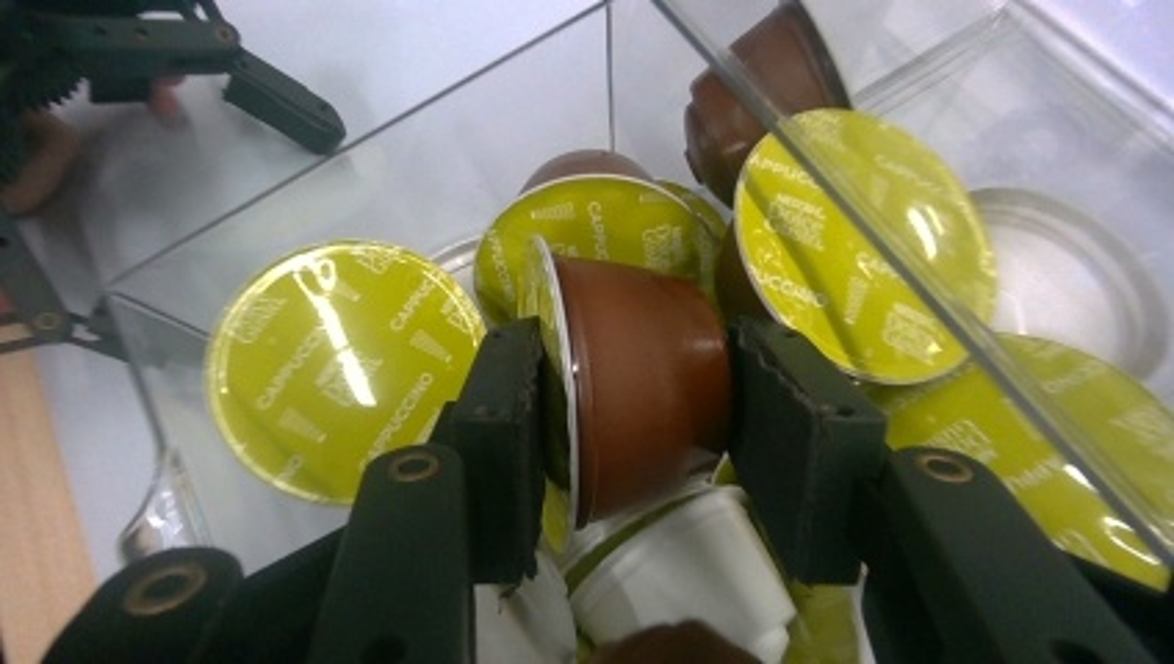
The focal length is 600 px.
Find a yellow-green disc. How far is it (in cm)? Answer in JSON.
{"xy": [347, 333], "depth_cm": 11.7}
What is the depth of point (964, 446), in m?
0.101
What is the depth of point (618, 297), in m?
0.091
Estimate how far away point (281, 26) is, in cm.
26.4
